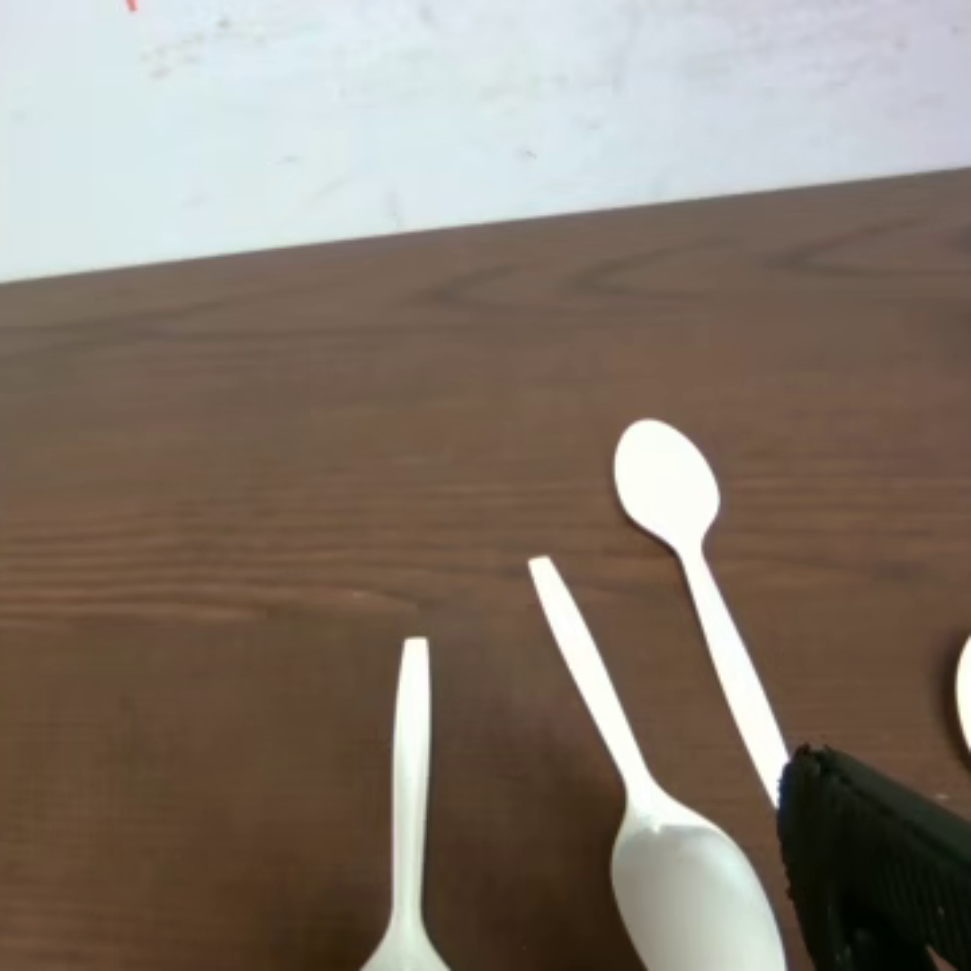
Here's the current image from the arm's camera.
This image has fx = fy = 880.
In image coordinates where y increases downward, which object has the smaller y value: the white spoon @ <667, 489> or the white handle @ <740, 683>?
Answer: the white spoon
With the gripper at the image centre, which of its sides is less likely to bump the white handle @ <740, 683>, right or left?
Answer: left
